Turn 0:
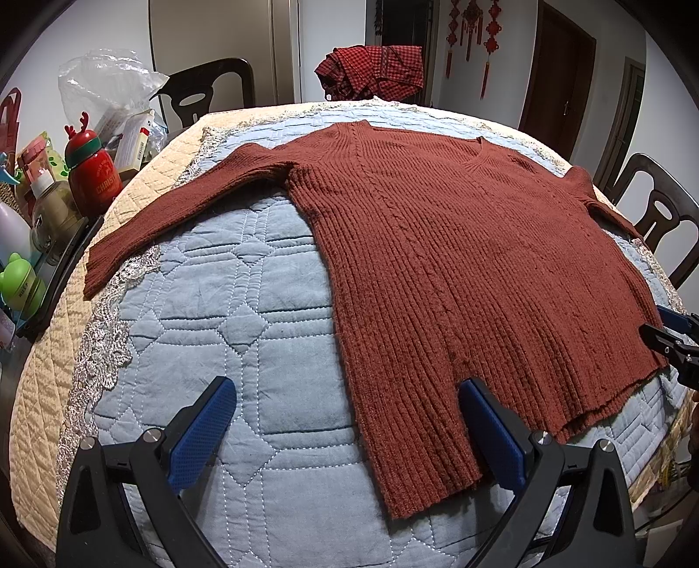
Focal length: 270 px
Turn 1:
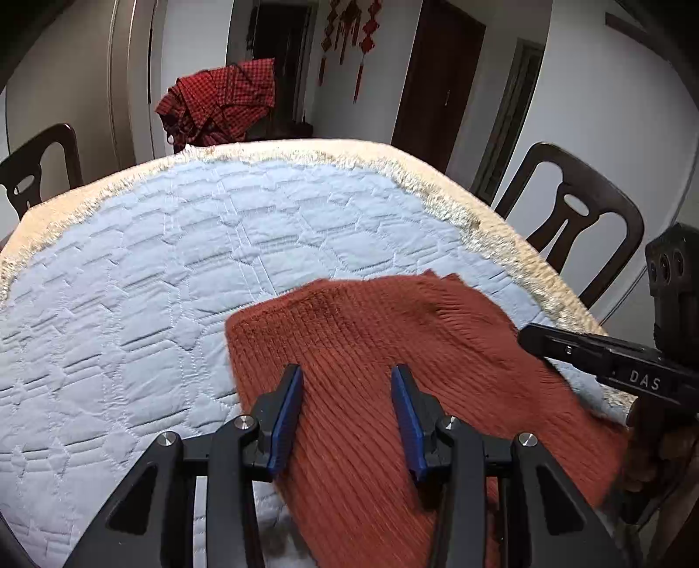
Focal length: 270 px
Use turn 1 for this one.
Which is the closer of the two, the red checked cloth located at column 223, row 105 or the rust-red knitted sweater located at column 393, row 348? The rust-red knitted sweater
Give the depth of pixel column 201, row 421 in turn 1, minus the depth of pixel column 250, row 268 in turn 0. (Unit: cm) -3.6 centimeters
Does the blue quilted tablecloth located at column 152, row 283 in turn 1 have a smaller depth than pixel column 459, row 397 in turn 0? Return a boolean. False
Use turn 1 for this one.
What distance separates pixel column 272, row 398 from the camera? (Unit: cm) 9.1 centimeters
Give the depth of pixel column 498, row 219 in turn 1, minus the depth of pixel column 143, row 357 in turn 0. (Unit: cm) 22.6 centimeters
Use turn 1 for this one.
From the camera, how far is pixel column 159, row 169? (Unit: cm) 31.3 centimeters
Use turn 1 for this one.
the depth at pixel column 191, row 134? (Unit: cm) 69.9 centimeters
